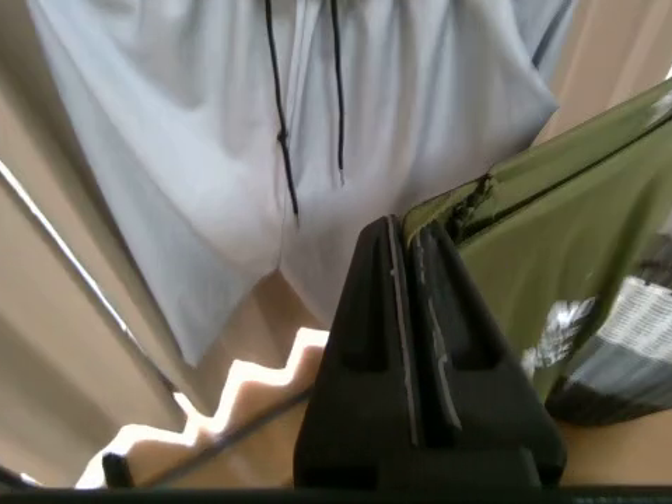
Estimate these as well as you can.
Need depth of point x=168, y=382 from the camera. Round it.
Estimated at 88 centimeters.
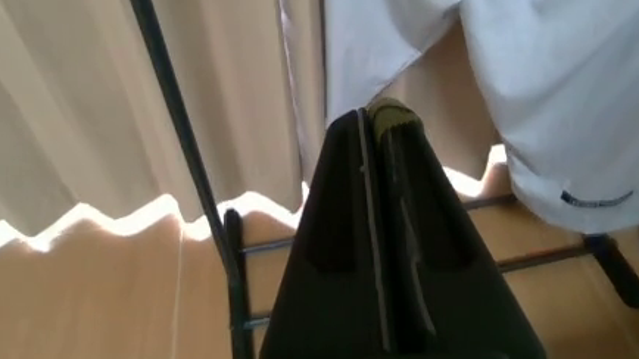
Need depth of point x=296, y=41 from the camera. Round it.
Estimated at 75 centimeters.
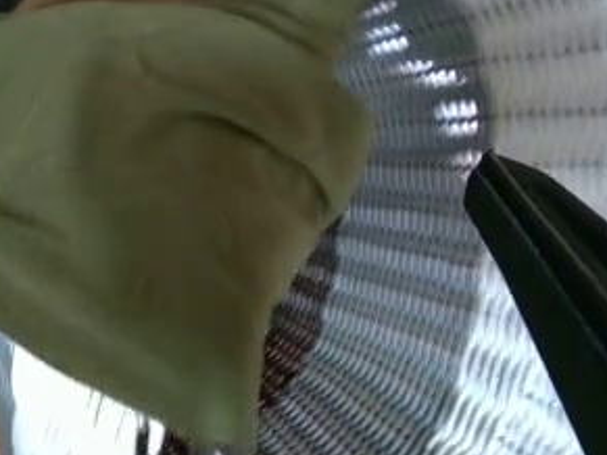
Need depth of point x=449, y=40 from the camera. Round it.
Estimated at 51 centimeters.
